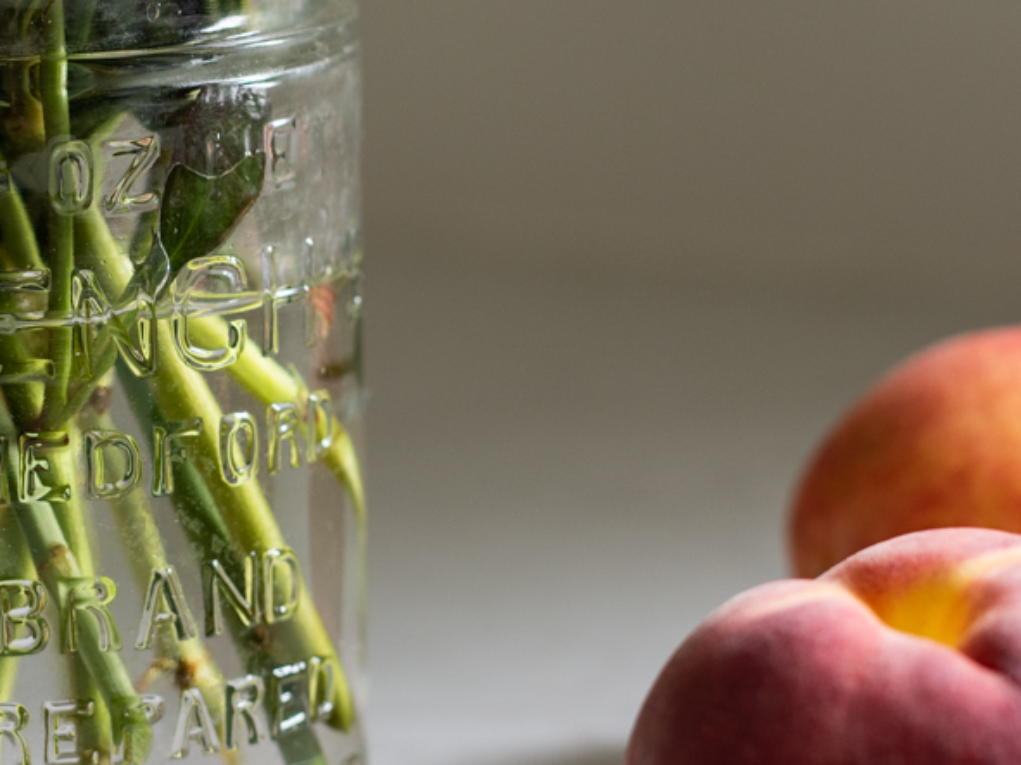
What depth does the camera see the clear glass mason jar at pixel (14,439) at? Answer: The depth is 16.6 inches.
